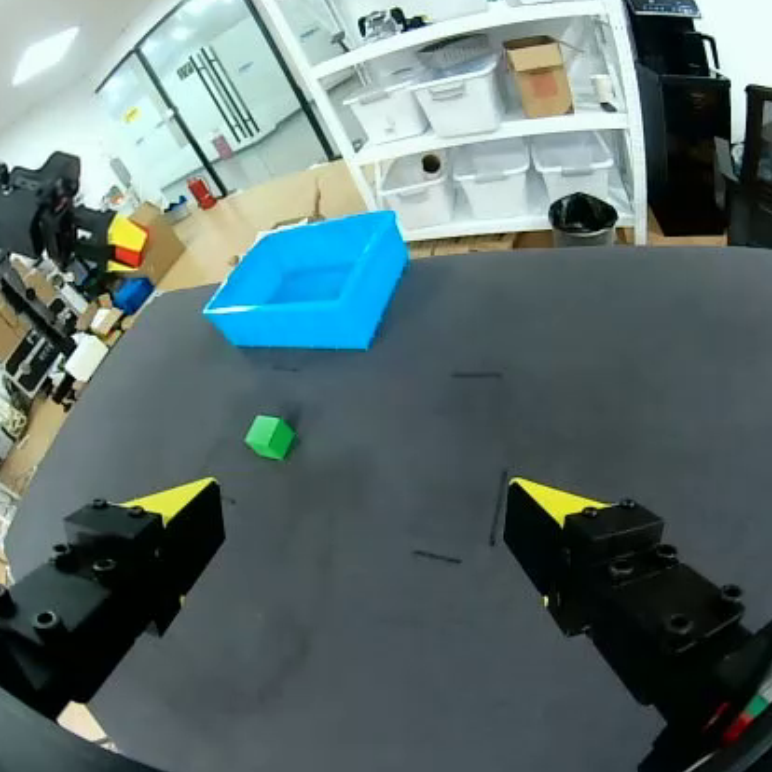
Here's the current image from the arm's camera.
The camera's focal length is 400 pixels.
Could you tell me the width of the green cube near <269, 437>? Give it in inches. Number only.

1.8

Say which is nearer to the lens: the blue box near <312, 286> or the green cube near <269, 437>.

green cube

